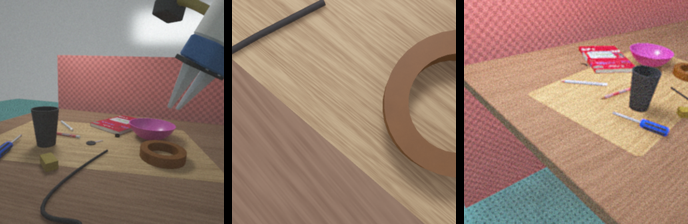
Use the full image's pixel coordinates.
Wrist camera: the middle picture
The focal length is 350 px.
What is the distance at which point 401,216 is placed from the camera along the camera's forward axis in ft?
0.95

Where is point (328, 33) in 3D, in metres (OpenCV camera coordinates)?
(-0.014, -0.069, 0.308)

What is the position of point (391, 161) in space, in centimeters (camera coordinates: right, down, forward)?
(4.0, 4.2, 29.5)

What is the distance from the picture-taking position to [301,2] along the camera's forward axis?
12.30 inches

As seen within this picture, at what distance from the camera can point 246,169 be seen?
0.989 ft

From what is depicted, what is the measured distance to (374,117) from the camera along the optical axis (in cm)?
29.9

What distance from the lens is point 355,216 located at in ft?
0.96

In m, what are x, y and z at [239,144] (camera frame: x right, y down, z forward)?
(-0.094, 0.029, 0.304)

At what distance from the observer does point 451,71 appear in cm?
30.0

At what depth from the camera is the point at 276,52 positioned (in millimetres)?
309

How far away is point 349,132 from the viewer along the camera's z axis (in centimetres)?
29.9

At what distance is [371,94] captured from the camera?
0.989 ft
